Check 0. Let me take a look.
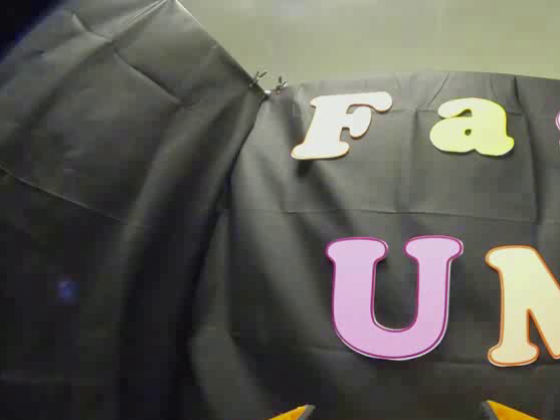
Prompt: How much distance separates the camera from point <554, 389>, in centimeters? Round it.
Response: 38 centimetres

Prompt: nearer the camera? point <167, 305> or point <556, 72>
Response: point <167, 305>

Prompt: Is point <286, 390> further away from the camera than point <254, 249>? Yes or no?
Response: no

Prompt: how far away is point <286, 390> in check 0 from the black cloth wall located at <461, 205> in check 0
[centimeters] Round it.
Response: 68 centimetres

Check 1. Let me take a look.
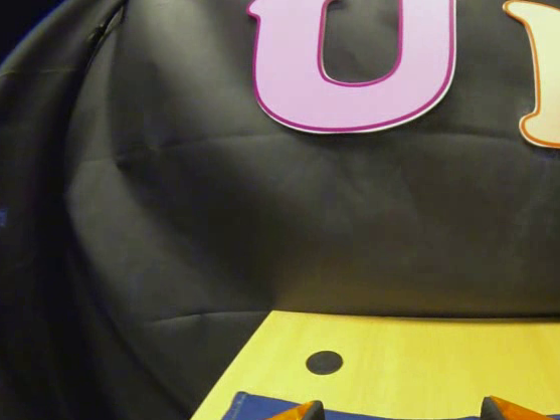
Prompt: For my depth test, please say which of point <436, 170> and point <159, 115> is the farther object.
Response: point <159, 115>

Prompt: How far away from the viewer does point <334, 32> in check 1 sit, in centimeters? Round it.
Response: 38 centimetres

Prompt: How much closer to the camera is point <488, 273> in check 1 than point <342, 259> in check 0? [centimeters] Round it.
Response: 35 centimetres

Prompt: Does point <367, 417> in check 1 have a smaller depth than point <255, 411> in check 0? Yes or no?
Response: yes

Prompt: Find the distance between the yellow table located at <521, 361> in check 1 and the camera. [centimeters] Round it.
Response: 30 centimetres

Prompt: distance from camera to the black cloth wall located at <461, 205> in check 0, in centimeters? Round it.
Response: 68 centimetres

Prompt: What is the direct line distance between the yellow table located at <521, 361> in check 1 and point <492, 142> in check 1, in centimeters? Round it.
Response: 35 centimetres

